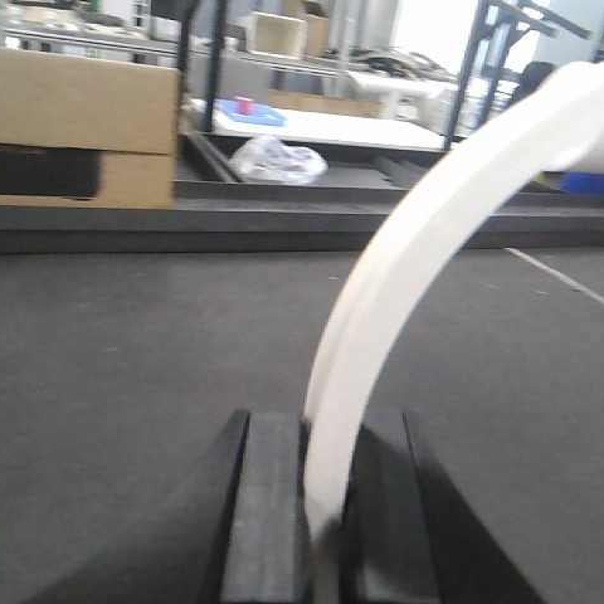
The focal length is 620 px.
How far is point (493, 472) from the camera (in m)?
0.649
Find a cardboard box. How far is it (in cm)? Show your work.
Pixel: (30, 128)
Opposite edges: (47, 204), (51, 54)
Span in the image = √((51 - 47)² + (204 - 54)²) = 150 px
Real span ≈ 21.7 cm
Distance from the camera = focal length · real span / span in the image = 620 · 21.7 / 150 = 89.7 cm
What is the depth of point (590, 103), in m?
0.096
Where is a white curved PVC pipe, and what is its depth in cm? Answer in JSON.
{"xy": [584, 97], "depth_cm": 9.6}
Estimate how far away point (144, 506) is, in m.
0.536
